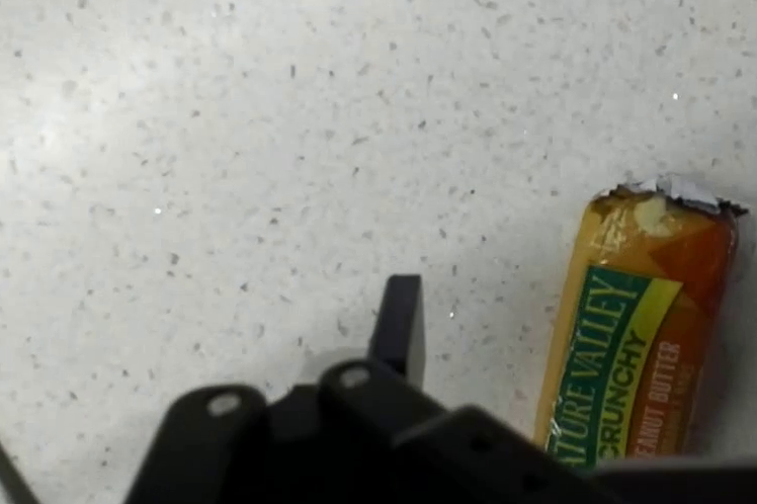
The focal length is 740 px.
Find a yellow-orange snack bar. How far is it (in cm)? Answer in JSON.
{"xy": [659, 228], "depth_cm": 19.4}
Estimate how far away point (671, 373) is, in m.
0.195
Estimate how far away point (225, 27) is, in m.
0.210
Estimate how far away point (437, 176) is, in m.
0.216
